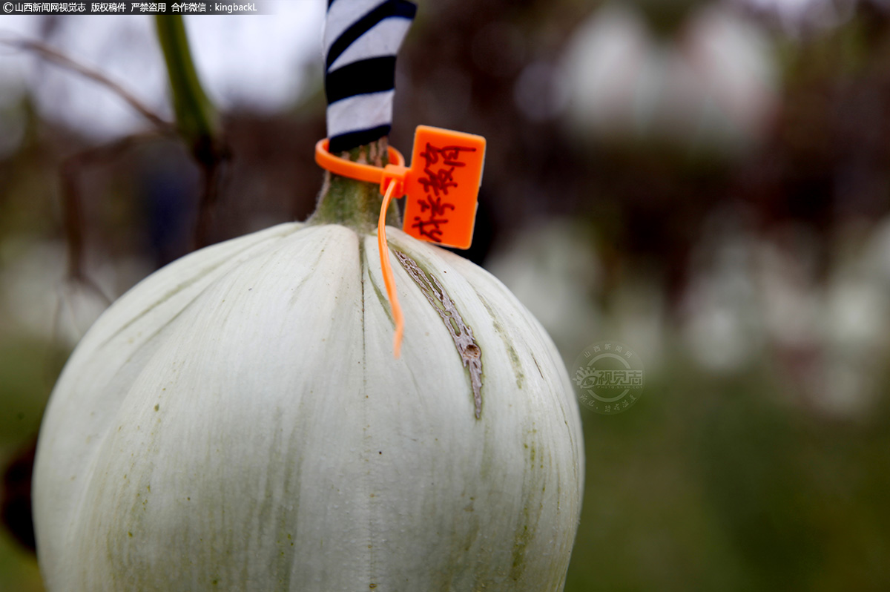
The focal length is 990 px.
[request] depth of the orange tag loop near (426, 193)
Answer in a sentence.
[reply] The distance from the camera to the orange tag loop near (426, 193) is 9 inches.
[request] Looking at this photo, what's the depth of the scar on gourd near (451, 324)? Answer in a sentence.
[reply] The picture puts the scar on gourd near (451, 324) at a depth of 8 inches.
